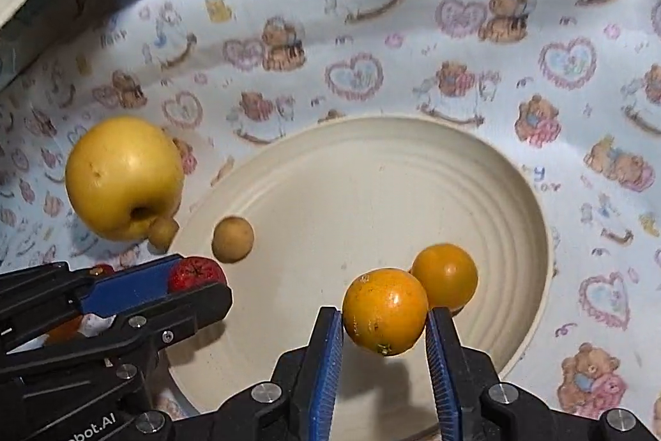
Q1. Before I do anything, I need to know how wide the small orange fruit at (385, 309) is.
A. 13 millimeters
B. 26 millimeters
C. 3 millimeters
D. 7 millimeters
A1. B.

Q2. the small orange fruit at (385, 309) vs the big yellow apple, which is further away
A. the small orange fruit
B. the big yellow apple
A2. B.

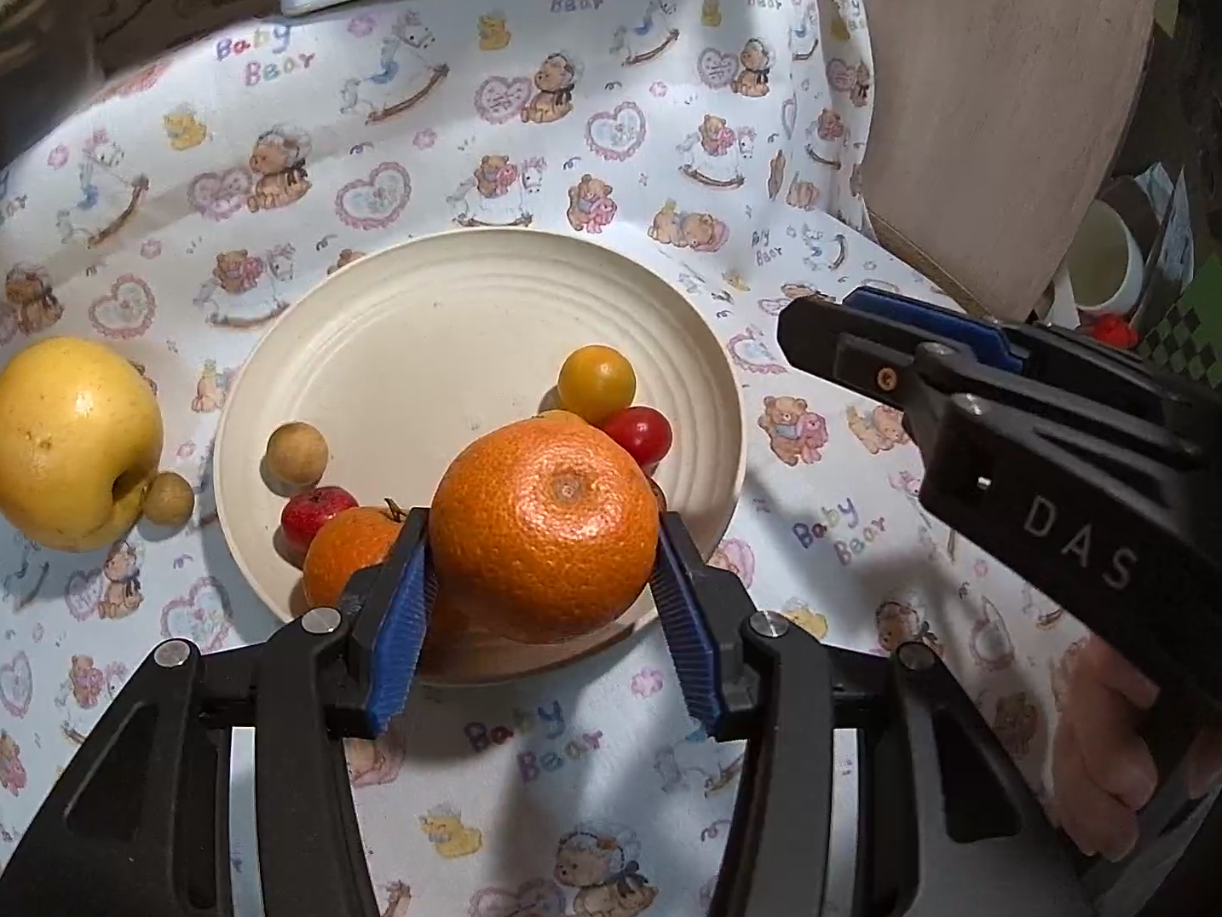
Q3. Before I do anything, I need to know how wide the large orange at (544, 519) is.
A. 46 millimeters
B. 22 millimeters
C. 98 millimeters
A3. A.

Q4. the large orange at (544, 519) vs the small red fruit at (643, 430), which is further away
A. the small red fruit
B. the large orange
A4. A.

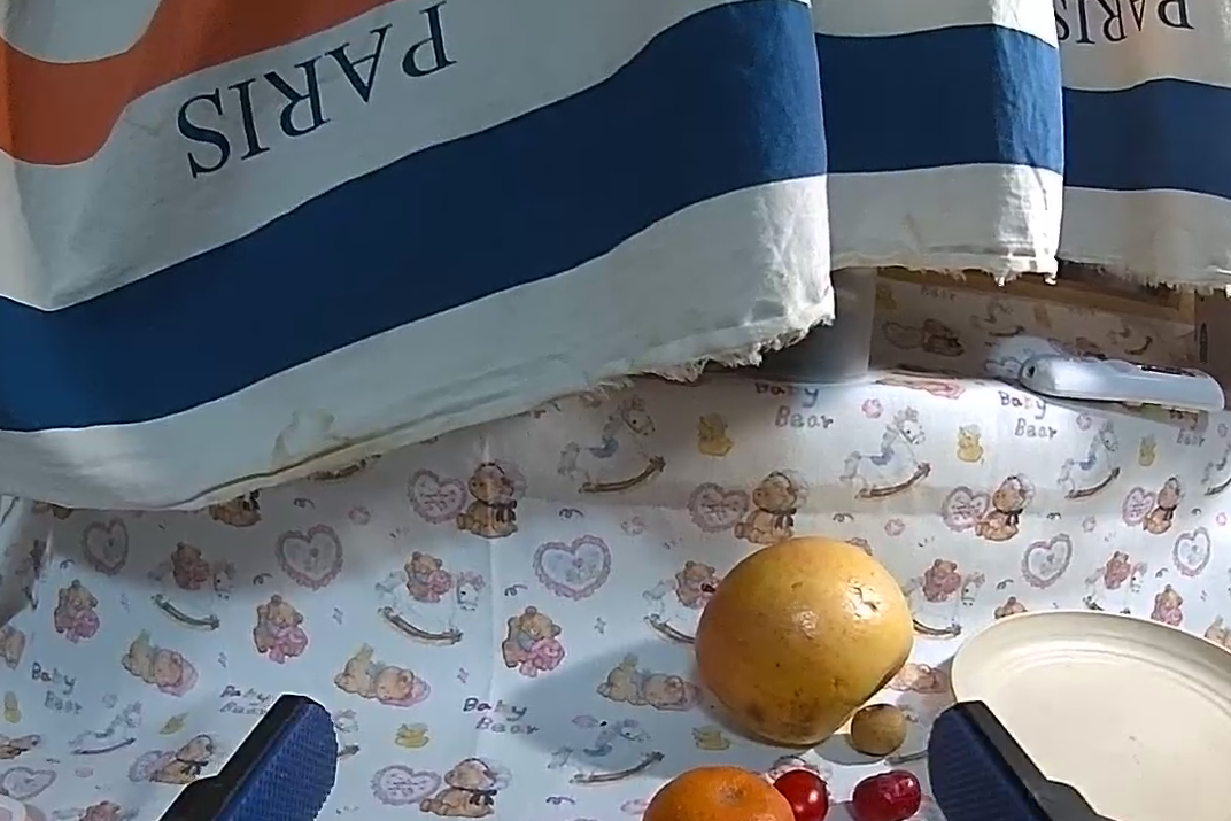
Q5. Before I do anything, I need to know how wide the large yellow grapefruit at (805, 630) is.
A. 153 millimeters
B. 85 millimeters
C. 26 millimeters
D. 47 millimeters
A5. B.

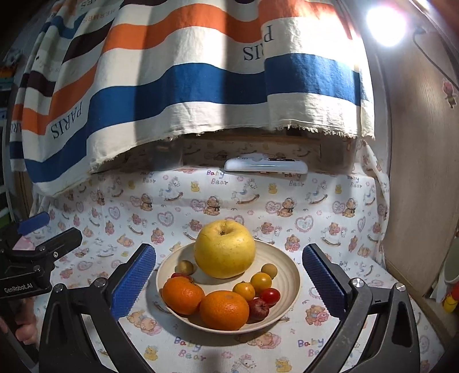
Q6. Before I do anything, I need to know how wide the big yellow apple is.
A. 82 millimeters
B. 43 millimeters
C. 157 millimeters
A6. A.

